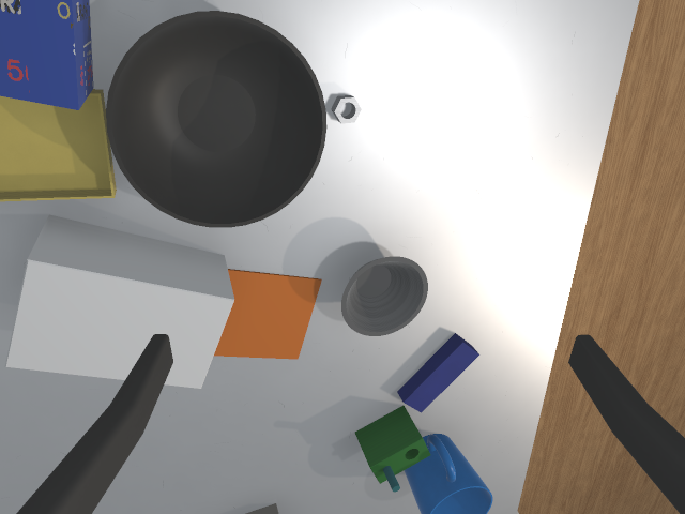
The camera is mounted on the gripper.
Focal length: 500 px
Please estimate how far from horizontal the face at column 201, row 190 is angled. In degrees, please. 51°
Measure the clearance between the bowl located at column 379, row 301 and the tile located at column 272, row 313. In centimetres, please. 2.5 centimeters
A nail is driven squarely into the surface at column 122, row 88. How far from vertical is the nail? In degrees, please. 70°
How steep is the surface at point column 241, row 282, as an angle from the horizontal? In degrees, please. 0°
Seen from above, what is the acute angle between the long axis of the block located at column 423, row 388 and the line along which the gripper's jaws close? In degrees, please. 47°
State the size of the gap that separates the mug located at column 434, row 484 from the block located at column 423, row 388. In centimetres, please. 3.3 centimeters
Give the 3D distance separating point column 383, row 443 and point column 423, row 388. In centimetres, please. 7.5 centimeters
